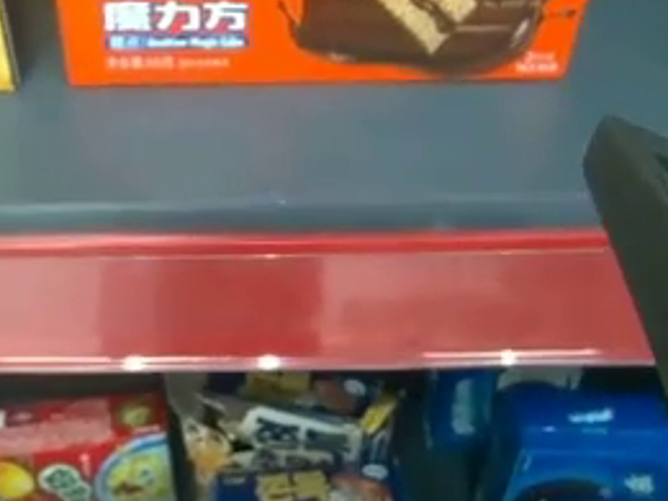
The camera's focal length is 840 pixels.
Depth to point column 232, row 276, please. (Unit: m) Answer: 0.25 m
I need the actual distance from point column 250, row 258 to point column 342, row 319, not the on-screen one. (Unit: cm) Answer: 3 cm
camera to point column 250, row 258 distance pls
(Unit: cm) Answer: 24 cm
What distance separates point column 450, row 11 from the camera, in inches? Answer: 11 in
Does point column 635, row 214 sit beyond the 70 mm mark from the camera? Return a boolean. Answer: true
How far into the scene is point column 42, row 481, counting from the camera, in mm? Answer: 566 mm
